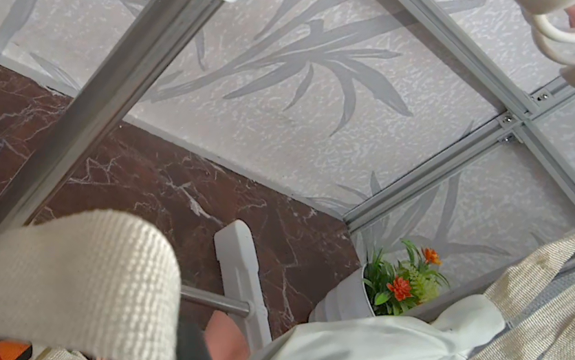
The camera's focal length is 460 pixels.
### am i right that the spot at pixel (133, 148) is further from camera than the spot at pixel (493, 62)
No.

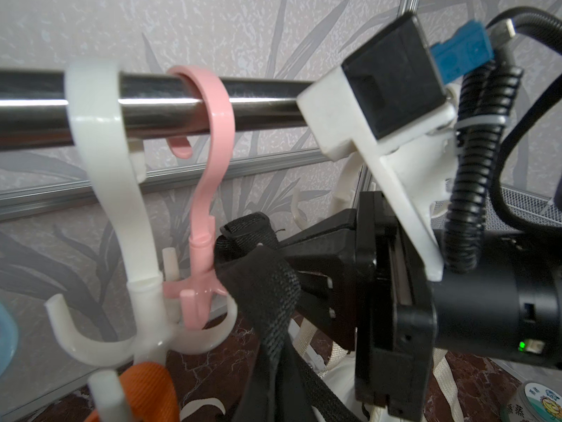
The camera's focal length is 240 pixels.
### am i right that the spot at pixel (21, 304) is further from camera than the spot at pixel (379, 99)
Yes.

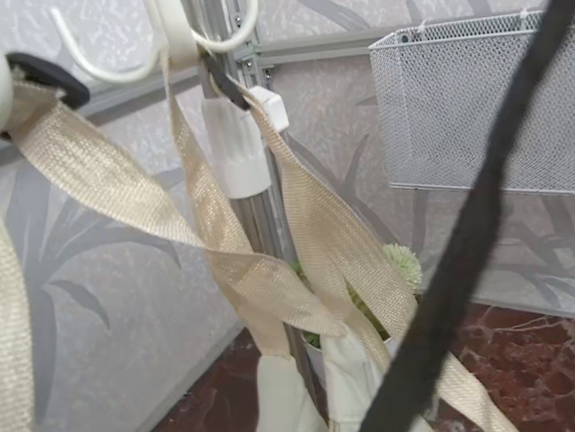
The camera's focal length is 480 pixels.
### am i right that the spot at pixel (533, 389) is further from camera than the spot at pixel (363, 80)
No.

